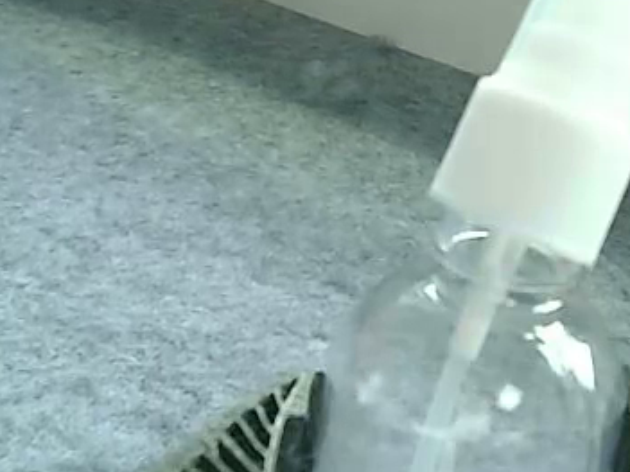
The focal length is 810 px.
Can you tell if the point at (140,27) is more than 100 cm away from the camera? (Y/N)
N
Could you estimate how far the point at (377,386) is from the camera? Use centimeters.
Roughly 11.9 cm from the viewpoint.
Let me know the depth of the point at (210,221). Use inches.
Somewhere near 13.5 in.
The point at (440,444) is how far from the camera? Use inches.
The camera is 4.4 in from the point at (440,444).
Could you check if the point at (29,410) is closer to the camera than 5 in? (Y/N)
N
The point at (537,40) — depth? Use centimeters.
Roughly 10.8 cm from the viewpoint.
